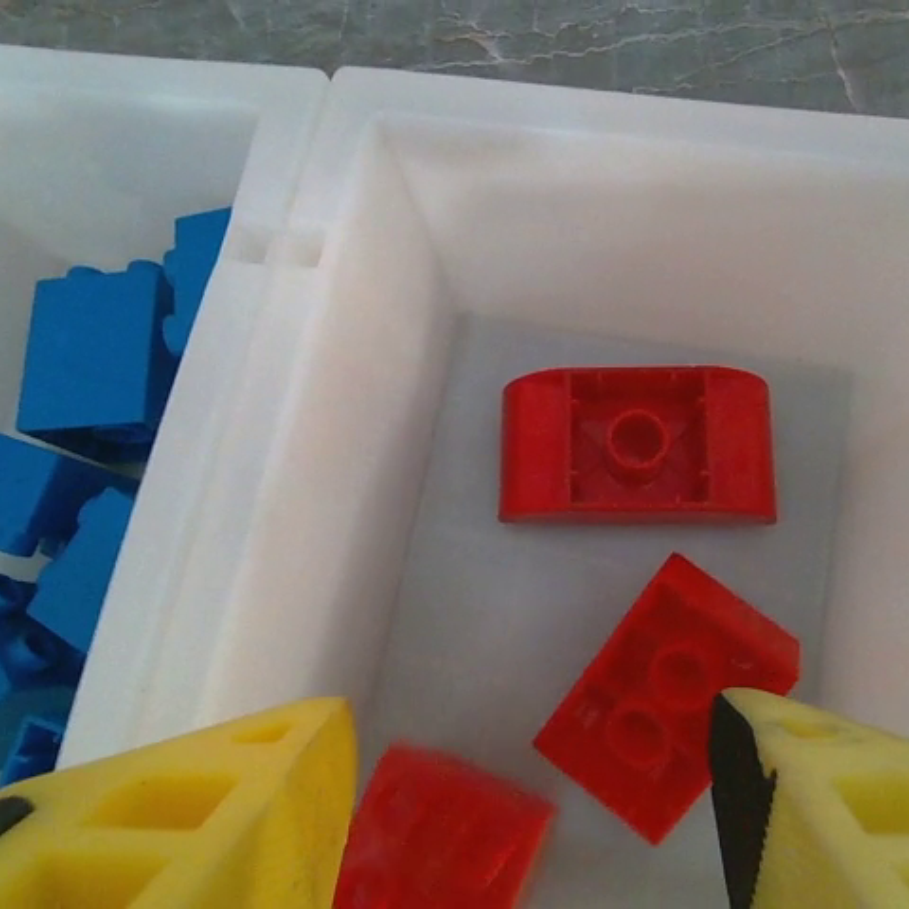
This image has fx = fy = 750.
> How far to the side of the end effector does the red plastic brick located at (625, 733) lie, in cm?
right: 1.8
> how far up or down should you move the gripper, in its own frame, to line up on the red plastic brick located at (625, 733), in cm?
down: 2.8
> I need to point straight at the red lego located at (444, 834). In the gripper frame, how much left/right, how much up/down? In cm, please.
left: 1.4 and down: 4.4
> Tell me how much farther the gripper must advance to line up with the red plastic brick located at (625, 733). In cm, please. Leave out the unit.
2.7
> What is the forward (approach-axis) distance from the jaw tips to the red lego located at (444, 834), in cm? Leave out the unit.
1.8
